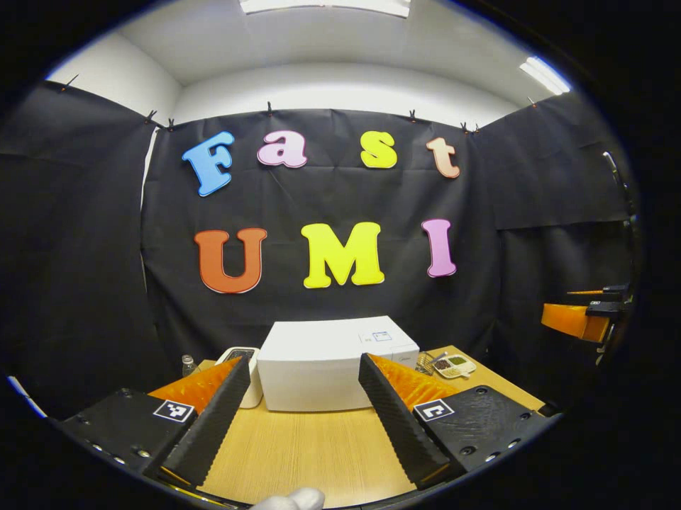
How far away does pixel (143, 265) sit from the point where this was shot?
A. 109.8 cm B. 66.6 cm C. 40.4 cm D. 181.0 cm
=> B
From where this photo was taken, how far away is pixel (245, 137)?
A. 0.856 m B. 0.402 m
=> A
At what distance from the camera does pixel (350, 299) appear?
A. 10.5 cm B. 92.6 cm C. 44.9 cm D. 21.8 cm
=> B
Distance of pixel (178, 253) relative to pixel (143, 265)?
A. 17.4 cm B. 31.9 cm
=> A
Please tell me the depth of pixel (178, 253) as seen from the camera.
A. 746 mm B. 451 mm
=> A
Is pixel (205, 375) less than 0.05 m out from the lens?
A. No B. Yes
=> A
